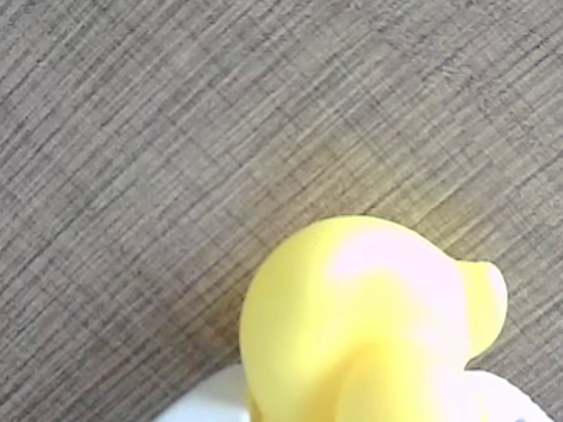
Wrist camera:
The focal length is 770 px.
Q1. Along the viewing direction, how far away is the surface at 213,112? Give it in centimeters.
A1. 9.2 cm

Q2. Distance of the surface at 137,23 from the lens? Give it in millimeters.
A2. 87 mm

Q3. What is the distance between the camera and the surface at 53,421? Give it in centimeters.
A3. 11.1 cm

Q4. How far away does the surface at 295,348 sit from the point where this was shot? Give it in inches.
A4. 3.4 in

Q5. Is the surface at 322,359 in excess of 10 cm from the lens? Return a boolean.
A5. false

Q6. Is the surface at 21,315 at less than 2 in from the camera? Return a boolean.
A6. false

